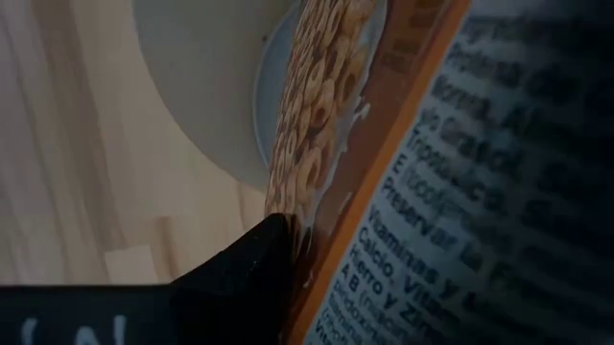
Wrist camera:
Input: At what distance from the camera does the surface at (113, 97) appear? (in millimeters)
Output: 277 millimeters
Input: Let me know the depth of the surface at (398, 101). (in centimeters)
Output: 5.8 centimeters
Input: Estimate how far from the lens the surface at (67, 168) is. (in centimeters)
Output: 27.8 centimeters
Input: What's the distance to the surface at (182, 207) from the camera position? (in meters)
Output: 0.309 meters
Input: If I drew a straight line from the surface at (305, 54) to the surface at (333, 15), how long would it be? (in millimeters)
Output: 26 millimeters
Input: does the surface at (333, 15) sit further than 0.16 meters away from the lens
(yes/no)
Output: no
